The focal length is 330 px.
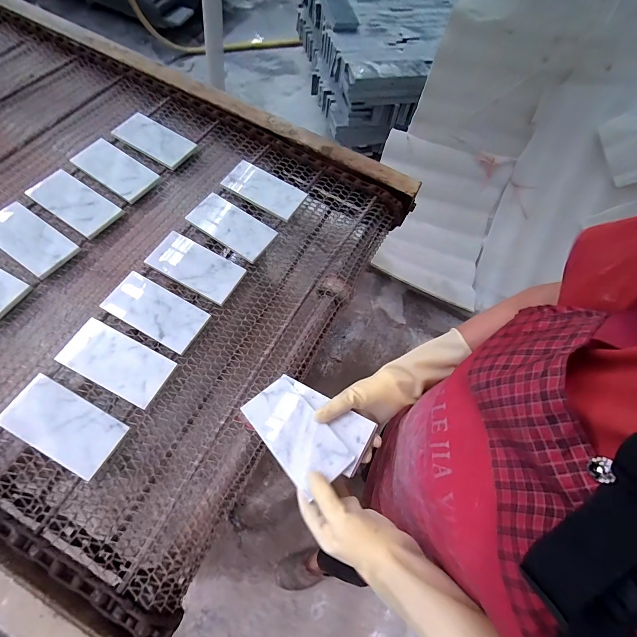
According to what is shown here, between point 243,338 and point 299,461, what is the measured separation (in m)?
0.222

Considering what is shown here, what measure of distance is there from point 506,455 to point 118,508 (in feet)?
1.522

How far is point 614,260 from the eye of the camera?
0.928 feet

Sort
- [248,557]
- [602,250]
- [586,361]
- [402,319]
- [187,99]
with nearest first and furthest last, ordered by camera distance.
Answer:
[586,361] < [602,250] < [187,99] < [248,557] < [402,319]

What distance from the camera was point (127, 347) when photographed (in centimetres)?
50.0

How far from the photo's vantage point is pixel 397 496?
0.443 meters

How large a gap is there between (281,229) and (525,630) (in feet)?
1.971

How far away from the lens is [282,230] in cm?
63.3

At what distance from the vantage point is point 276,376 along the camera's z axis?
0.531m

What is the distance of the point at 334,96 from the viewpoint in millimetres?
2028

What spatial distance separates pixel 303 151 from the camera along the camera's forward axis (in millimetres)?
741

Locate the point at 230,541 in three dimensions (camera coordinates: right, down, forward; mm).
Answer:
(-286, 723, 1059)

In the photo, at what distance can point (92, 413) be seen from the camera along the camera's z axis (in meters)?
0.463

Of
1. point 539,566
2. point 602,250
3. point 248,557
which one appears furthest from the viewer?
point 248,557

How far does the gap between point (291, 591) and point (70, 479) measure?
90.5 cm

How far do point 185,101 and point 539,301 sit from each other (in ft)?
2.811

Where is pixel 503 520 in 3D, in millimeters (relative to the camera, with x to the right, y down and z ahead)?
(140, 152, 247)

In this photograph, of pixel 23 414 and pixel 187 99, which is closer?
pixel 23 414

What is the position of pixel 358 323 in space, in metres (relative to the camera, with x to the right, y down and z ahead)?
(0.172, 0.020, 1.413)

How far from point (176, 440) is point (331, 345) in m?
0.942

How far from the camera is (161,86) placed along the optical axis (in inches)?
31.16

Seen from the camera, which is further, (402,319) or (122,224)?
(402,319)

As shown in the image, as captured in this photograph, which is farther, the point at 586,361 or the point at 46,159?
the point at 46,159
